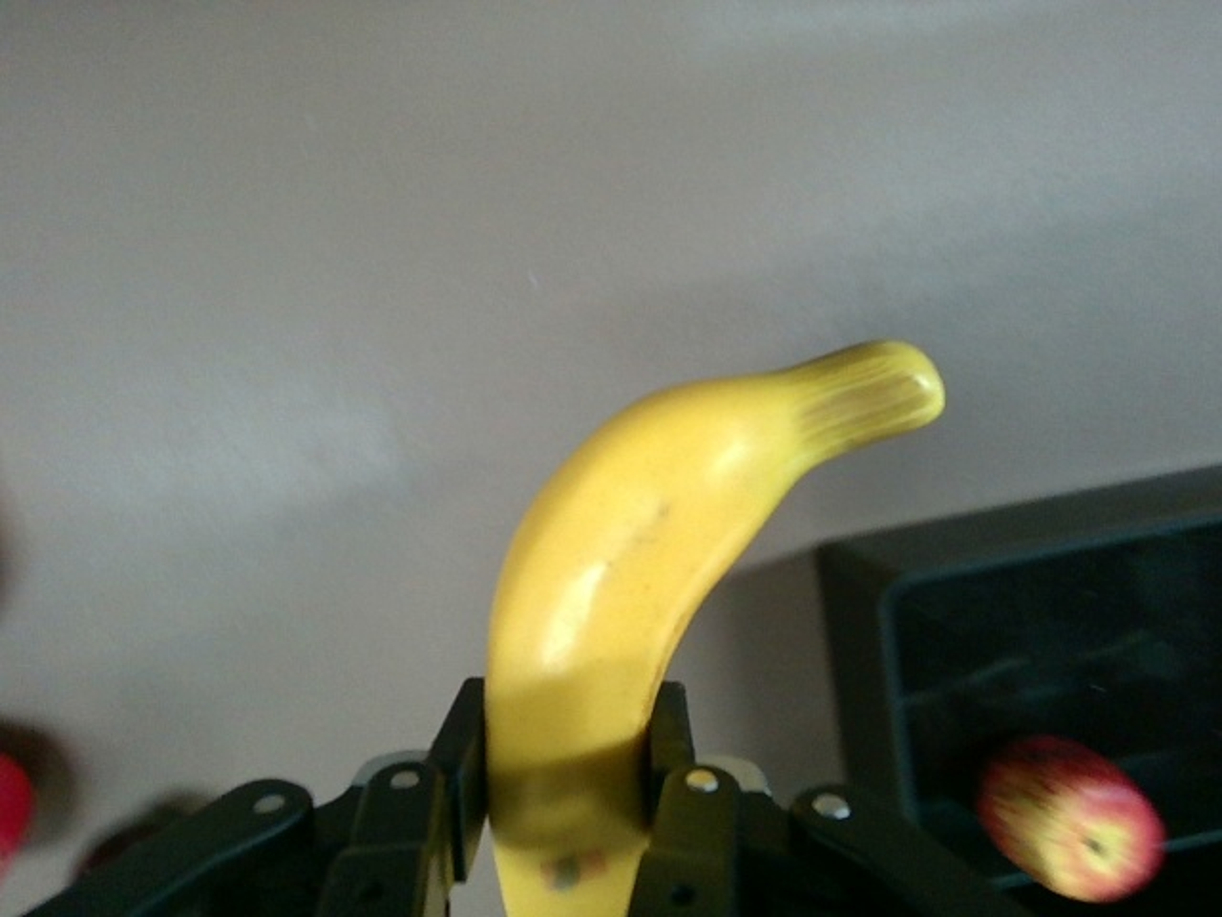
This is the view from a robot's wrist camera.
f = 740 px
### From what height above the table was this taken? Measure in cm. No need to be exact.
It's 38 centimetres up.

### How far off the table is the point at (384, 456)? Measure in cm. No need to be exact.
It's 0 centimetres up.

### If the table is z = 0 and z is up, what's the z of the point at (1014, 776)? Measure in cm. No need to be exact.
It's 4 centimetres up.

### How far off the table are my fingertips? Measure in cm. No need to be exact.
The drop is 22 centimetres.

